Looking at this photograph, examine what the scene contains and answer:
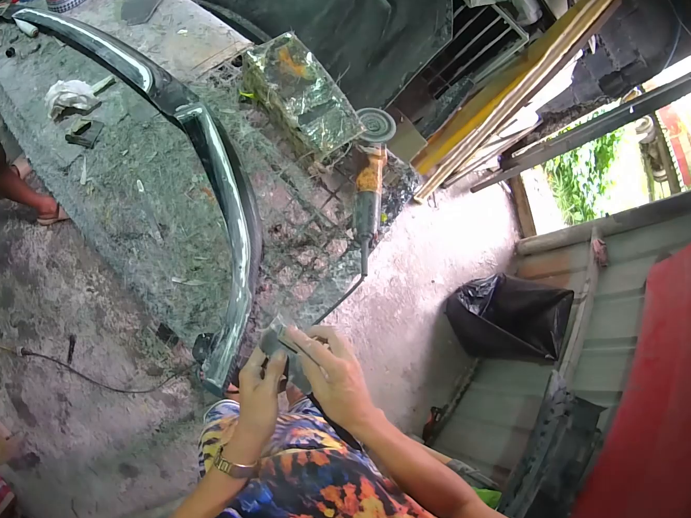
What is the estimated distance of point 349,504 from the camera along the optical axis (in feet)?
0.901

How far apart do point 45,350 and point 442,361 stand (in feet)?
6.741

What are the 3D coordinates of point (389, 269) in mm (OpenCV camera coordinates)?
(232, 54, 1688)

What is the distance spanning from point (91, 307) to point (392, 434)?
132.5 centimetres

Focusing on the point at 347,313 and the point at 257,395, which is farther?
the point at 347,313

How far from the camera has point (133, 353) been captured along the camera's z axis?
3.574ft

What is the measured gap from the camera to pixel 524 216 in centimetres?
219.6

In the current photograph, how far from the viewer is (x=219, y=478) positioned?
308 millimetres

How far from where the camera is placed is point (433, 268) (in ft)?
6.069

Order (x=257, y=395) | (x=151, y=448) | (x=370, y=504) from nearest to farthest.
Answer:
(x=370, y=504) < (x=257, y=395) < (x=151, y=448)

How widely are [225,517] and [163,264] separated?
0.427 meters

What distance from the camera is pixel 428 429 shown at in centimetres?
160.4

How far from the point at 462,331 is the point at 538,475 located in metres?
1.217

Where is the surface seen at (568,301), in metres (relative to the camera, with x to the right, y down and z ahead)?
(1.207, 0.220, 1.393)

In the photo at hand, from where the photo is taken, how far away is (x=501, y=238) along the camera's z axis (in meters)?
2.138

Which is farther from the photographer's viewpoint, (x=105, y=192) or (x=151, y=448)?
(x=151, y=448)

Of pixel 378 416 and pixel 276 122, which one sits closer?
pixel 378 416

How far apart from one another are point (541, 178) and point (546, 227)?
47.2 centimetres

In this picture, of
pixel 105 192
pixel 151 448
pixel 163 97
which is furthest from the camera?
pixel 151 448

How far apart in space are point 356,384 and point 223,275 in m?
0.319

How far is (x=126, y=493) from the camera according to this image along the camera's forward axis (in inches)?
35.97

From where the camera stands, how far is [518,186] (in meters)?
2.262

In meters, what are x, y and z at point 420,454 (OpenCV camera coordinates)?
(0.106, 0.253, 0.354)
